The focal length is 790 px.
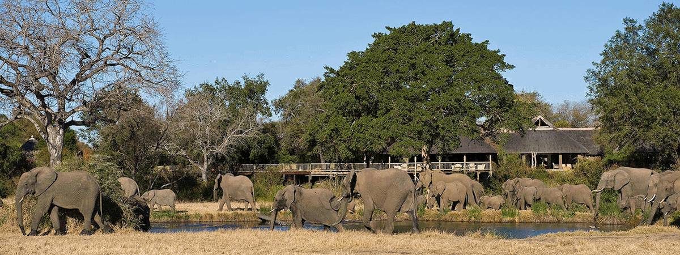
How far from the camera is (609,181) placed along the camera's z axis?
32.0 metres

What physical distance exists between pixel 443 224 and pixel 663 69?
21399 millimetres

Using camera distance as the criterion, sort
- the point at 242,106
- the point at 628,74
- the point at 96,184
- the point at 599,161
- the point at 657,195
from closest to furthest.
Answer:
the point at 96,184
the point at 657,195
the point at 628,74
the point at 599,161
the point at 242,106

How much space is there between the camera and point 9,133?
2475 inches

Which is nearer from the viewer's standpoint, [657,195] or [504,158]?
[657,195]

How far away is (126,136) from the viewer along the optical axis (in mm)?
46062

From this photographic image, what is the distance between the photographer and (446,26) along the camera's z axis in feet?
166

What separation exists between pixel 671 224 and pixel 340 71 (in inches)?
1141

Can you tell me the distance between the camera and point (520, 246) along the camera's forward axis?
688 inches

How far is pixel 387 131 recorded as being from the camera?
47281 mm

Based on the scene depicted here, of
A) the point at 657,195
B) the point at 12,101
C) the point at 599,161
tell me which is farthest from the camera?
the point at 599,161

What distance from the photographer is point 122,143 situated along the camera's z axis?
46281 mm

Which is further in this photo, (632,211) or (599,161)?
(599,161)

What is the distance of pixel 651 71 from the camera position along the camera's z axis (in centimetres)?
4569

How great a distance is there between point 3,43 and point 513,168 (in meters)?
37.0

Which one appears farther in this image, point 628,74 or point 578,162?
point 578,162

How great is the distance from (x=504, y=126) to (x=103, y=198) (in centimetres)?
2961

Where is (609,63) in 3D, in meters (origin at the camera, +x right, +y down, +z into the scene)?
(16.71, -3.95, 49.16)

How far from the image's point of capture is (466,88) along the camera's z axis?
4659 cm

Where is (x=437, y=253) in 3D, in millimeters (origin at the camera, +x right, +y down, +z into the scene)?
(2052, 2647, 16641)

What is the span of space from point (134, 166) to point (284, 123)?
2699 cm

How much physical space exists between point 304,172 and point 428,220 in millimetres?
25477

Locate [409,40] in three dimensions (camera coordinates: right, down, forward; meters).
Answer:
(4.39, -5.50, 50.12)
